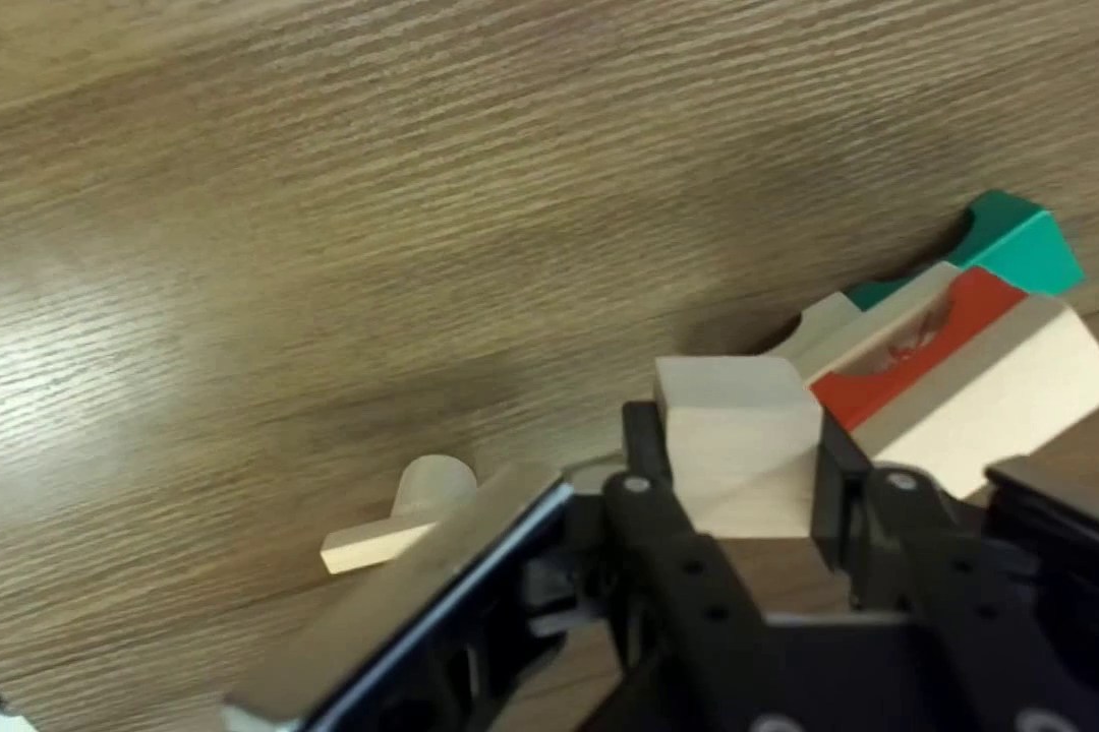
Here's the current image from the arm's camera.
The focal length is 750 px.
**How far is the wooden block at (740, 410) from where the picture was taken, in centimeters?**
14.4

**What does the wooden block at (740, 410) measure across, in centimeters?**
2.9

